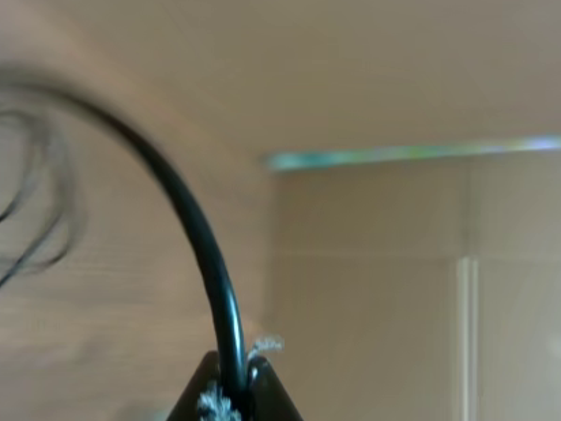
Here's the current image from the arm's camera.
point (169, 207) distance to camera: 751mm.
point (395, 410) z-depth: 894mm.
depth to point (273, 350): 1032mm.
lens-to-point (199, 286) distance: 824mm.
